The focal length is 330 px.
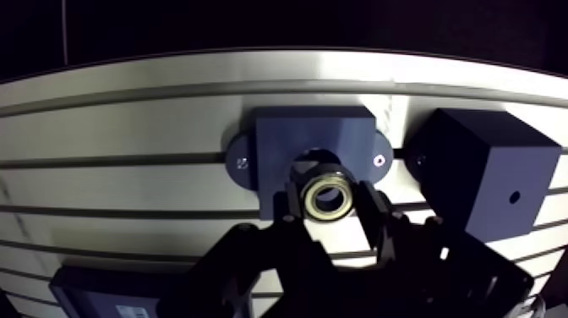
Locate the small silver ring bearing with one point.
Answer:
[327,194]

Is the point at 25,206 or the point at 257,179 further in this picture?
the point at 25,206

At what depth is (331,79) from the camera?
0.671 ft

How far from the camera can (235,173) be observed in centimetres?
22.6

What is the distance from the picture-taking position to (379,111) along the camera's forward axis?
216mm

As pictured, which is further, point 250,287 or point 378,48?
point 378,48

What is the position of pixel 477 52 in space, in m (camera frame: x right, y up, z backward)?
(0.156, 0.083, -0.199)

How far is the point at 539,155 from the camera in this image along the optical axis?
156 mm

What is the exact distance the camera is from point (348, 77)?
20.4 centimetres

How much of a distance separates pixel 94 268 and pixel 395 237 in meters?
0.293

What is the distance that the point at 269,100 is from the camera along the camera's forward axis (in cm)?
21.1

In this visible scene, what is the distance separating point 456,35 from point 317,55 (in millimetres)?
107

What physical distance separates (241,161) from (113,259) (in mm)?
171

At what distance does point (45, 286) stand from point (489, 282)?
0.426 metres

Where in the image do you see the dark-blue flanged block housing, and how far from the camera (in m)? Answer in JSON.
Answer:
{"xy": [283, 139], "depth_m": 0.199}

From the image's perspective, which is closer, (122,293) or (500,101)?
(500,101)

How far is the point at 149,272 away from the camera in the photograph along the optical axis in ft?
0.928

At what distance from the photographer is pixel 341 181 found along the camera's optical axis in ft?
0.562

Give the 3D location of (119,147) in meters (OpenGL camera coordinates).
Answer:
(-0.113, 0.011, -0.223)
